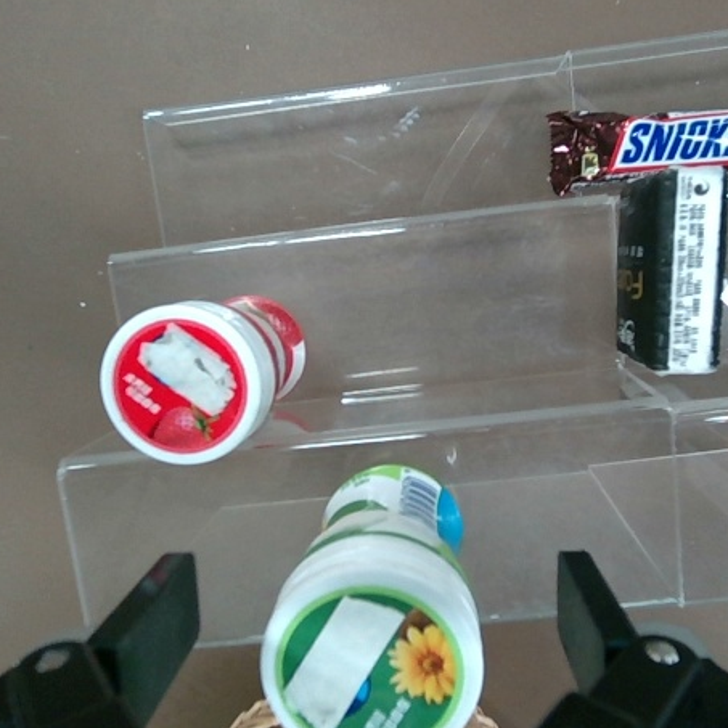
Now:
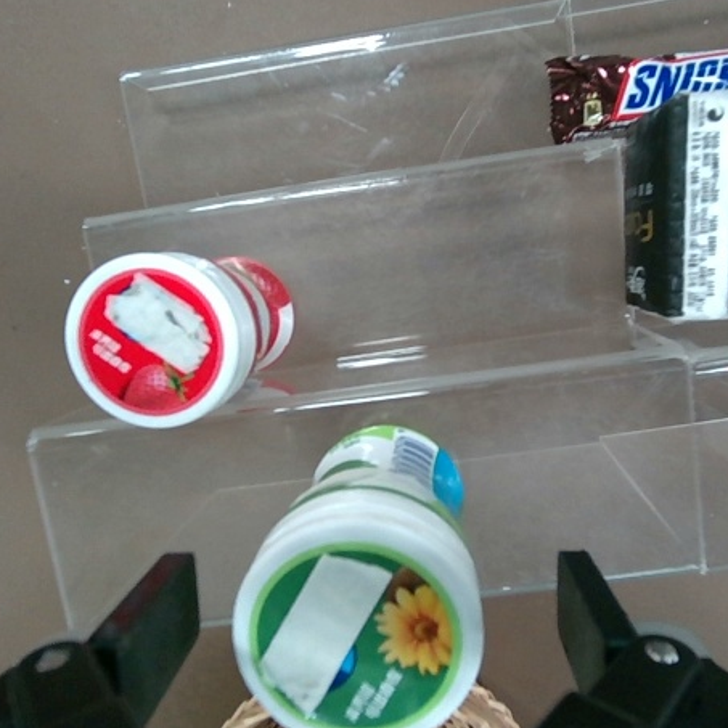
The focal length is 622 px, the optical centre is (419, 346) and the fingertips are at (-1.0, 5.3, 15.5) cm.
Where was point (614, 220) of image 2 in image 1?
[608, 272]
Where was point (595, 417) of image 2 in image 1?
[585, 461]
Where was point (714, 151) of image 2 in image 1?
[699, 222]
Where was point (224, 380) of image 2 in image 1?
[246, 422]
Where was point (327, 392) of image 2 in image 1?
[338, 431]
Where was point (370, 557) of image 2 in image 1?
[385, 599]
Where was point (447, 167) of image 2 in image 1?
[453, 217]
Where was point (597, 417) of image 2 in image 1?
[586, 461]
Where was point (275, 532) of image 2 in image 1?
[299, 573]
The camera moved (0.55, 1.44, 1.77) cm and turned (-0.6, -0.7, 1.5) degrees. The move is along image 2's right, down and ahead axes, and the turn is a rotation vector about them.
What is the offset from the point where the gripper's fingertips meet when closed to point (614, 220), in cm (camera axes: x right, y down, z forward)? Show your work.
In image 1: (608, 272)
Lens distortion: small
Without the rotation = (608, 272) rotated by (0.6, 0.7, -1.5) degrees = (614, 260)
Disparity in y = 260 − 220 = 40 px
Pixels from centre = 260 − 346 = -86 px
Depth = (focal length × move down − pixels from centre × move ahead) ÷ disparity = (622 × 1.44 − (-86) × 1.77) ÷ 40 = (895.68 − (-152.22)) ÷ 40 = 1047.9 ÷ 40 = 26.2 cm
Right of the camera = (x − centre x) × depth ÷ focal length = (614 − 419) × 26.2 ÷ 622 = 8.2 cm
Down from the camera = (y − centre y) × depth ÷ focal length = (220 − 346) × 26.2 ÷ 622 = -5.3 cm
Offset = (right, down, depth) − fingertips = (8.2, -5.3, 26.2) − (-1.0, 5.3, 15.5) = (9.2, -10.6, 10.7) cm
Between the fingers? no
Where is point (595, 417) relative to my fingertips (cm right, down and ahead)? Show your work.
In image 1: (585, 461)
Lens distortion: small
Without the rotation = (585, 461) rotated by (0.6, 0.7, -1.5) degrees = (596, 450)
Disparity in y = 450 − 417 = 33 px
Pixels from centre = 450 − 346 = 104 px
Depth = (focal length × move down − pixels from centre × move ahead) ÷ disparity = (622 × 1.44 − 104 × 1.77) ÷ 33 = (895.68 − 184.08) ÷ 33 = 711.6 ÷ 33 = 21.6 cm
Right of the camera = (x − centre x) × depth ÷ focal length = (595 − 419) × 21.6 ÷ 622 = 6.1 cm
Down from the camera = (y − centre y) × depth ÷ focal length = (417 − 346) × 21.6 ÷ 622 = 2.5 cm
Offset = (right, down, depth) − fingertips = (6.1, 2.5, 21.6) − (-1.0, 5.3, 15.5) = (7.1, -2.8, 6.1) cm
Between the fingers? no
